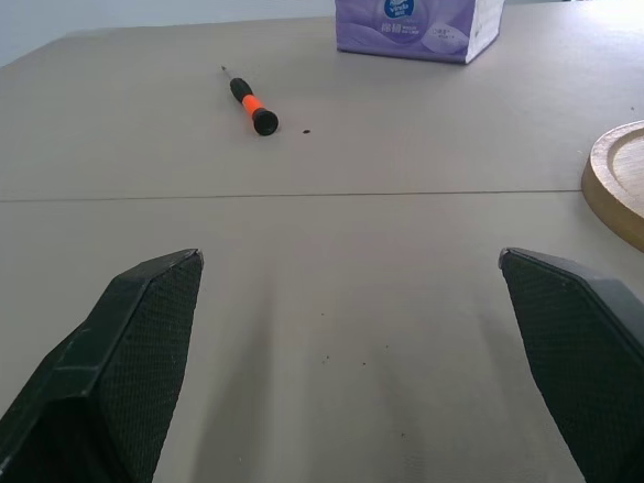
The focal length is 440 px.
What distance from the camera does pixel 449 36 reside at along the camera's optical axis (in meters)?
0.34

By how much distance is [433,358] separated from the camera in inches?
5.22

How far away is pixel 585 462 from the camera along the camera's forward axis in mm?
70

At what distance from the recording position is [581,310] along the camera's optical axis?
72mm

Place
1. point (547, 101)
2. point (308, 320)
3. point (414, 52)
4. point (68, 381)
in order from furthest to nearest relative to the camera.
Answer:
point (414, 52) → point (547, 101) → point (308, 320) → point (68, 381)

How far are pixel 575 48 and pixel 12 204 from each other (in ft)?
1.38

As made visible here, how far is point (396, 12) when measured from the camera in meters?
0.35

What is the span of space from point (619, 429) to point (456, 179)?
159 millimetres

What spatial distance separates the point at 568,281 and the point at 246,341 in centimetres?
9.9

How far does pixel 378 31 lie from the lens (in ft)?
1.21

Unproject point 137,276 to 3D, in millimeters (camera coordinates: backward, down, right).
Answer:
(-75, 6, -32)

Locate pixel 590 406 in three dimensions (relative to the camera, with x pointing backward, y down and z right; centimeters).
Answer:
(-7.0, 2.6, 4.3)

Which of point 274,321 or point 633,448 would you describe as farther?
point 274,321

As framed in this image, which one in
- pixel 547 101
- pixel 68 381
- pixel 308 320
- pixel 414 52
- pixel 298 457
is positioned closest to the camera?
pixel 68 381

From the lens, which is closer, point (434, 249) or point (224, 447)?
point (224, 447)

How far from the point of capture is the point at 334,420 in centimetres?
12.0

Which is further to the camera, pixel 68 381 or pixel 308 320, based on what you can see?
pixel 308 320

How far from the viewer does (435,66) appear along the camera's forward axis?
353mm

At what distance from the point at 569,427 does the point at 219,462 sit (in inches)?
3.28

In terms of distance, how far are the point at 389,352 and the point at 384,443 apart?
0.03 metres

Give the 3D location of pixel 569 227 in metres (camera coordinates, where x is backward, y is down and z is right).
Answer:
(-0.179, -0.006, 0.101)

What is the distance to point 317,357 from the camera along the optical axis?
0.449 ft
